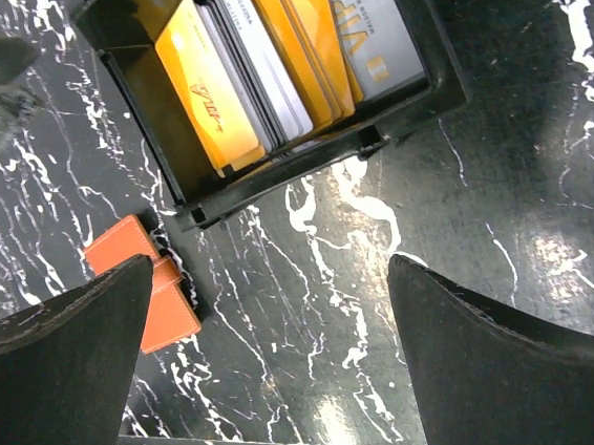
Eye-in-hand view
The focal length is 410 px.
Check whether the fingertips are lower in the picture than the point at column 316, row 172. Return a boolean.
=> True.
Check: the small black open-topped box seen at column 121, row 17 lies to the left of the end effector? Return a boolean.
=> True
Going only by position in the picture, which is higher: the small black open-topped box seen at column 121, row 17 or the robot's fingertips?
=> The small black open-topped box seen at column 121, row 17.
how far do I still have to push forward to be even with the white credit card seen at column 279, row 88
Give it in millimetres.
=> 104 mm.
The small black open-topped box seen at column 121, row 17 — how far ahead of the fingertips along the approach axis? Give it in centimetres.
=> 12 cm.
